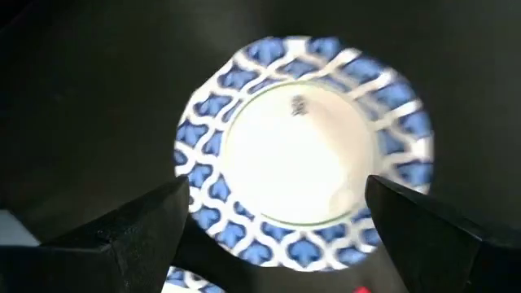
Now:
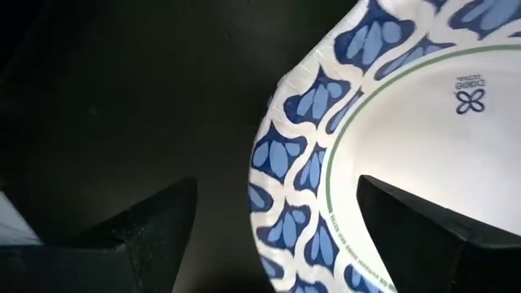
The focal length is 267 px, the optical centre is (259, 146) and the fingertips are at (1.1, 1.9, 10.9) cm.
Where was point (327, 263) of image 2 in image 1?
[222, 198]
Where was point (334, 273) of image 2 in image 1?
[226, 204]
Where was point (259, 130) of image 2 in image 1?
[180, 119]
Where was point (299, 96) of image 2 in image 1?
[201, 103]
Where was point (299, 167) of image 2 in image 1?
[204, 141]
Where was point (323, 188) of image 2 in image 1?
[221, 154]
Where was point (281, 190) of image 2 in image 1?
[193, 153]
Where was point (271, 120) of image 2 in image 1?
[187, 114]
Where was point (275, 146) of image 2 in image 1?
[188, 128]
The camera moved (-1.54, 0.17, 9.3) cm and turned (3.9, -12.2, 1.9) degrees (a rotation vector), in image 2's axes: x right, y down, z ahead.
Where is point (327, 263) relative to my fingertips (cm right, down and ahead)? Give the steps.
Same point in image 1: (222, 198)
Lens distortion: small
Without the rotation = (222, 198) rotated by (-3.9, 12.2, -1.9) degrees = (281, 217)
Parallax in x = 281 − 327 = -46 px
Pixels from centre = 281 − 259 = 22 px
Depth = (focal length × move right − pixels from centre × move ahead) ÷ parallax = (267 × (-1.54) − 22 × 9.3) ÷ (-46) = (-411.18 − 204.6) ÷ (-46) = -615.78 ÷ (-46) = 13.4 cm
Right of the camera = (x − centre x) × depth ÷ focal length = (327 − 259) × 13.4 ÷ 267 = 3.4 cm
Down from the camera = (y − centre y) × depth ÷ focal length = (263 − 146) × 13.4 ÷ 267 = 5.9 cm
From the fingertips = (right, down, depth) − fingertips = (3.4, 5.9, 13.4) − (1.1, 1.9, 10.9) = (2.3, 4.0, 2.5) cm
Would the fingertips close on that exact spot? no
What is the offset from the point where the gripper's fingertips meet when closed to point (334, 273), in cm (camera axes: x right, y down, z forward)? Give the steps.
Same point in image 1: (226, 204)
Lens distortion: small
Without the rotation = (226, 204) rotated by (-3.9, 12.2, -1.9) degrees = (285, 223)
Parallax in y = 223 − 273 = -50 px
Pixels from centre = 223 − 146 = 77 px
Depth = (focal length × move down − pixels from centre × move ahead) ÷ parallax = (267 × 0.17 − 77 × 9.3) ÷ (-50) = (45.39 − 716.1) ÷ (-50) = -670.71 ÷ (-50) = 13.4 cm
Right of the camera ≈ 3.9 cm
Down from the camera ≈ 6.5 cm
From the fingertips = (right, down, depth) − fingertips = (3.9, 6.5, 13.4) − (1.1, 1.9, 10.9) = (2.8, 4.6, 2.5) cm
Would the fingertips close on that exact spot? no
